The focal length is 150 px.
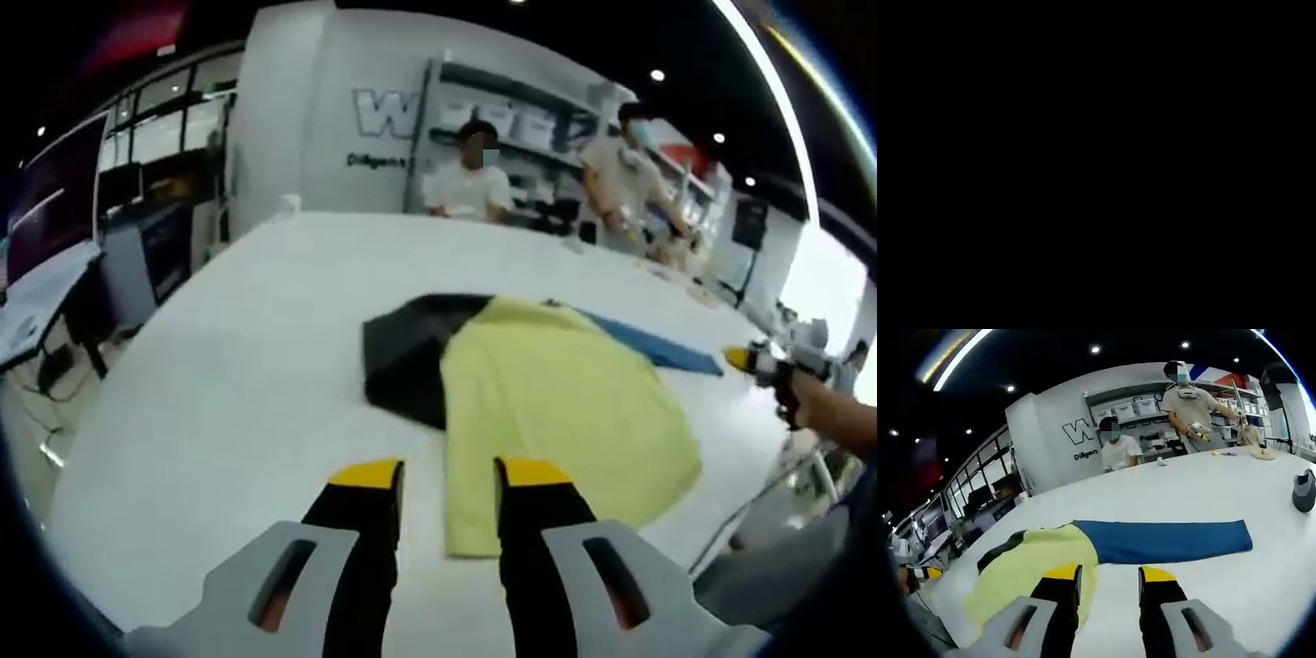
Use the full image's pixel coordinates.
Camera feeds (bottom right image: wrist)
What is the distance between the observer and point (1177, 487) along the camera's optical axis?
491 mm

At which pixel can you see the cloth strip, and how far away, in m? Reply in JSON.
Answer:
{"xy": [1166, 539], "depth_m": 0.269}

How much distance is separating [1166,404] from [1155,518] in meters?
1.328

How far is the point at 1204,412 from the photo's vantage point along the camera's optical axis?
2.966ft

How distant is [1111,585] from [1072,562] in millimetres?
109

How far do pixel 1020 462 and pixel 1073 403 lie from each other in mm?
1553

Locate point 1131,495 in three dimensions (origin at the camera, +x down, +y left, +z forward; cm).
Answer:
(-2.3, -10.0, 54.3)

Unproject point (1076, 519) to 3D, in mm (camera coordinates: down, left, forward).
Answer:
(62, 99, 491)

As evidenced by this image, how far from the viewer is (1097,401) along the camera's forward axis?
207.6cm

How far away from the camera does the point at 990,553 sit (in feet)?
1.210

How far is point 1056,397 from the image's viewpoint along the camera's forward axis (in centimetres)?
223.4

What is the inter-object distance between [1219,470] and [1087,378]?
113.71 inches

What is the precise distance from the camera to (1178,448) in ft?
6.165

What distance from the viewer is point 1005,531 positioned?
580 millimetres

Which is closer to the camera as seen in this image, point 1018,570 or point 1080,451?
point 1018,570

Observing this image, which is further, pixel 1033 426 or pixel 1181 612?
pixel 1033 426

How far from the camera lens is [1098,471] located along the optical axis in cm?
278.7

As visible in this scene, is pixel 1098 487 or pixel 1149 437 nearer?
pixel 1098 487
